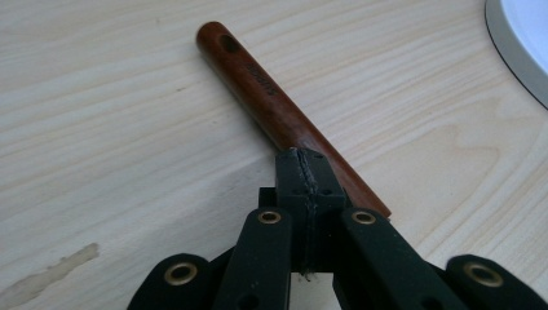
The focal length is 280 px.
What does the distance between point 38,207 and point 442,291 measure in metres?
0.140

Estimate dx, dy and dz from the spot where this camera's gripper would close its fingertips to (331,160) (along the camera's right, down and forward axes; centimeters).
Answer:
(1.1, -0.5, -1.4)

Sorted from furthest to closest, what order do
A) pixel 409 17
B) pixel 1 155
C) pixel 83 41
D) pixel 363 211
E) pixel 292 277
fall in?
1. pixel 409 17
2. pixel 83 41
3. pixel 1 155
4. pixel 292 277
5. pixel 363 211

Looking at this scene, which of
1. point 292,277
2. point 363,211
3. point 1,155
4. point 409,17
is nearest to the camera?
point 363,211

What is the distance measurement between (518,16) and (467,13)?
3.0cm

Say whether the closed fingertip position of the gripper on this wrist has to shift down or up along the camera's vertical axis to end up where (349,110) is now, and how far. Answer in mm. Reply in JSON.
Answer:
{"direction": "up", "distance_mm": 31}

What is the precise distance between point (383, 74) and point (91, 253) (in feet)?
0.552

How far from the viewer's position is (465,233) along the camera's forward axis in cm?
12.4

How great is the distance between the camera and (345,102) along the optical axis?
5.94 inches

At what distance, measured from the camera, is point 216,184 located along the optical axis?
124mm

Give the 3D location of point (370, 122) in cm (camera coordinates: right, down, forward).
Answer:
(5.0, -1.7, 14.6)

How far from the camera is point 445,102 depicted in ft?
0.517

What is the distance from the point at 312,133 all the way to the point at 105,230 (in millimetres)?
90

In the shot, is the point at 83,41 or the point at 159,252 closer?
the point at 159,252

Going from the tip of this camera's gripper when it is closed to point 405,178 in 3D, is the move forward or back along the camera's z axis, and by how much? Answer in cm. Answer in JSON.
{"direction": "forward", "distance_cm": 2.0}

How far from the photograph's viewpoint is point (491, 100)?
0.532ft

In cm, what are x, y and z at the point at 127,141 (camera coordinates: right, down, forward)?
(-6.8, -0.6, 13.0)

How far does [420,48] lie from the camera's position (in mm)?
179

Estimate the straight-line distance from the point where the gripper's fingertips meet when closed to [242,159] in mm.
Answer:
30

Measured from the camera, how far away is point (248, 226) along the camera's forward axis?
67 mm

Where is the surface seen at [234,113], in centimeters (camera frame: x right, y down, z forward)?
(-2.0, -2.1, 14.2)

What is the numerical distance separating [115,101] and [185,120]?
0.038 m

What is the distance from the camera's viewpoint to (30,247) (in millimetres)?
106

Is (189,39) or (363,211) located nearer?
(363,211)

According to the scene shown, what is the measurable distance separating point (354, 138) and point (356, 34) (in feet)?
0.266

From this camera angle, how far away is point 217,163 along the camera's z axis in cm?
12.9
